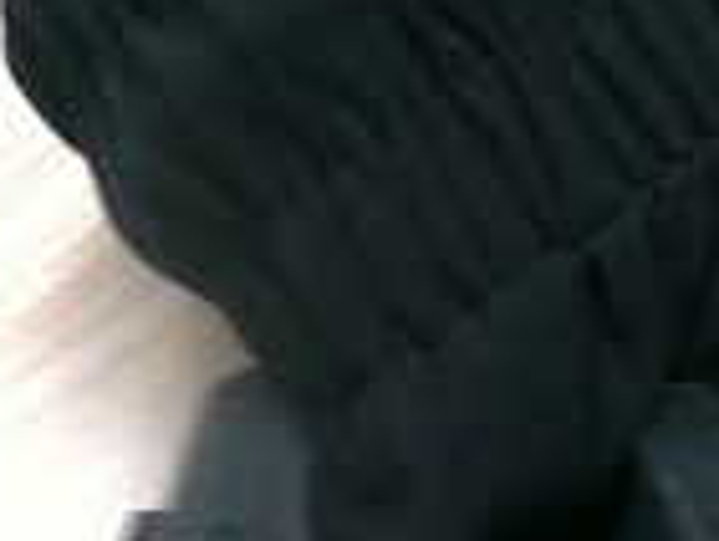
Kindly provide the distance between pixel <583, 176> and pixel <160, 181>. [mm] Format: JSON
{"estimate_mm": 37}

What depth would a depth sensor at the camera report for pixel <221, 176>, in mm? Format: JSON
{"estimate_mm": 95}

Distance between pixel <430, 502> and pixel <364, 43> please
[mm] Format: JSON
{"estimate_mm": 38}

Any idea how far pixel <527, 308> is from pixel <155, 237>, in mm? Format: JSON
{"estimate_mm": 34}

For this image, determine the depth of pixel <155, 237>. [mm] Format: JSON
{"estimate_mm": 100}

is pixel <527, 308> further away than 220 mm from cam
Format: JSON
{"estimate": false}

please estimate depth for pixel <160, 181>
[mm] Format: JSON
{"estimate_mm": 96}

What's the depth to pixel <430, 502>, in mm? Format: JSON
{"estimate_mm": 91}

